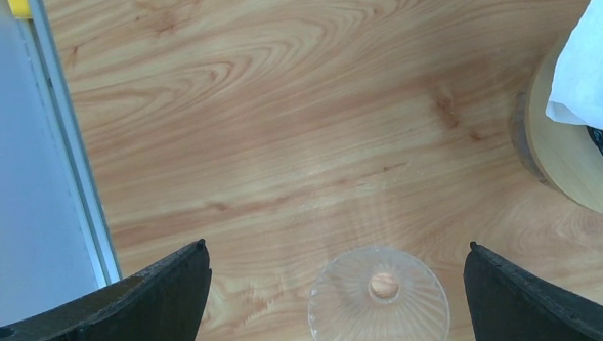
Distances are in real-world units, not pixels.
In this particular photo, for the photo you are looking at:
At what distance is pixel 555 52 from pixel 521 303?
194mm

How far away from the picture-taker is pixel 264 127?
0.39 m

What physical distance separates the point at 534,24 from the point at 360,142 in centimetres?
16.5

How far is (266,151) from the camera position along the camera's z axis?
390 mm

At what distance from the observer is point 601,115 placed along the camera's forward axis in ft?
0.56

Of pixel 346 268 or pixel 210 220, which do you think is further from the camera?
pixel 210 220

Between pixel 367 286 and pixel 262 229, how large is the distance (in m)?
0.10

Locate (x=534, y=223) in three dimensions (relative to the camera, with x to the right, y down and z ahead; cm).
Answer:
(18.8, 4.3, 33.9)

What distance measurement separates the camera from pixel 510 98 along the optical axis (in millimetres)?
343

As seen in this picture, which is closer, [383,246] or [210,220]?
[383,246]

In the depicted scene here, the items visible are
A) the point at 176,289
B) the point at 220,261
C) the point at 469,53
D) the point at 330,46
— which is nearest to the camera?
the point at 176,289

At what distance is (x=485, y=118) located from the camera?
1.140 ft

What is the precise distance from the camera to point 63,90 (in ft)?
1.49

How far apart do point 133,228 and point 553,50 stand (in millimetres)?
367

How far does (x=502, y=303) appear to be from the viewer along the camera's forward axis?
0.356 ft

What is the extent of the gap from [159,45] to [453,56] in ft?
0.84

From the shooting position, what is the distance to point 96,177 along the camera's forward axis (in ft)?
1.40

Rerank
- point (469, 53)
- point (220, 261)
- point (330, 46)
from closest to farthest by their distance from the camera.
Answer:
1. point (469, 53)
2. point (330, 46)
3. point (220, 261)

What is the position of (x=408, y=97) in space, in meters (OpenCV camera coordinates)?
(0.089, -0.059, 0.362)

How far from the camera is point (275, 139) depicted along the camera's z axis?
1.273 ft

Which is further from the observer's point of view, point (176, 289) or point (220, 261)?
point (220, 261)

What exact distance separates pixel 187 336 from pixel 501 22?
0.33 m

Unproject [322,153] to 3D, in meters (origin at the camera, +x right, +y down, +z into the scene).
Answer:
(0.019, -0.014, 0.379)
